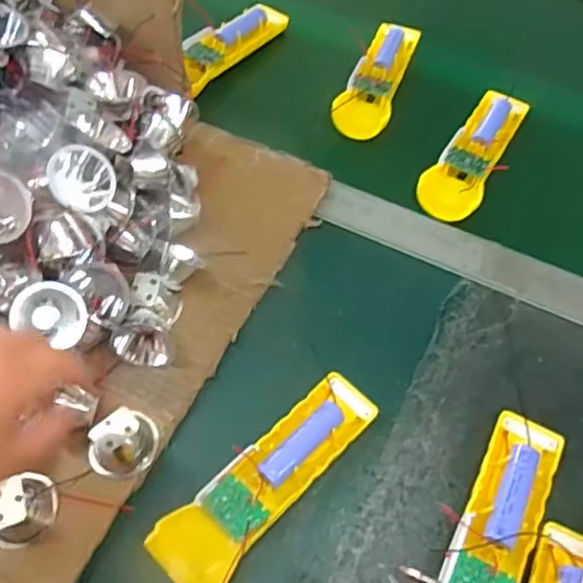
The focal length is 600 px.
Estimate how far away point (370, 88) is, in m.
0.57
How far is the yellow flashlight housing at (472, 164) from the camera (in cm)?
53.1
